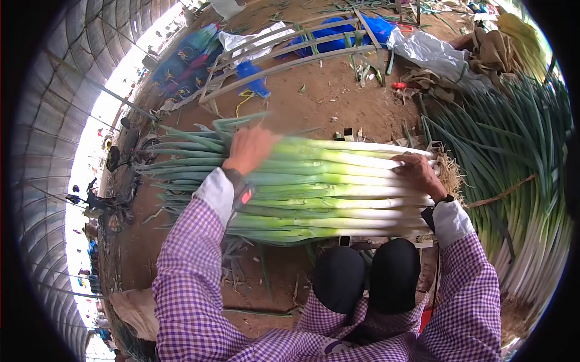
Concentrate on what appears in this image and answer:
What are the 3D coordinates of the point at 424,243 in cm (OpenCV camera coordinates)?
(45.5, 24.4, 50.6)

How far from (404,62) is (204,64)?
2.053 m

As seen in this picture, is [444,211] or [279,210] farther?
[279,210]

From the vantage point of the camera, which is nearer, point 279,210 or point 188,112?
point 279,210

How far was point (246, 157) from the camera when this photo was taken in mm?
394

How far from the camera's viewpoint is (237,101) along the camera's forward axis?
144.3 cm

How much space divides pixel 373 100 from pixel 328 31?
686 mm

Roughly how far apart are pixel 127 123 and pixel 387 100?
240.1 cm

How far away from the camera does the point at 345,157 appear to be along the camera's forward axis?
44.6 centimetres

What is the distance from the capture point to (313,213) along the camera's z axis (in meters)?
0.433

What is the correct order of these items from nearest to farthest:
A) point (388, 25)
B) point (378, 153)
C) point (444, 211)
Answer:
point (444, 211), point (378, 153), point (388, 25)

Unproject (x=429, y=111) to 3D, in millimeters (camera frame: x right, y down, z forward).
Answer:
(769, -363, 819)

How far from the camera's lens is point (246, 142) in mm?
412

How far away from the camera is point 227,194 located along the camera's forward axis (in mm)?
331

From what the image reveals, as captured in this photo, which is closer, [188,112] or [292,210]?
[292,210]

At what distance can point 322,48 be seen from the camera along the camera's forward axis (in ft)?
3.779

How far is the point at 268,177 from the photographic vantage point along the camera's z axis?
43.2 centimetres

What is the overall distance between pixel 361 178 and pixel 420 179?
153mm

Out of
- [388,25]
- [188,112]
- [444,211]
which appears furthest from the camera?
[188,112]

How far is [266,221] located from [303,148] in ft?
0.664

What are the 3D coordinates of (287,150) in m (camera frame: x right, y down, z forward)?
(-0.021, -0.059, 0.446)

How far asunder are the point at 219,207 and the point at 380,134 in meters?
0.875

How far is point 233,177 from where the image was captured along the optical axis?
35.7 cm
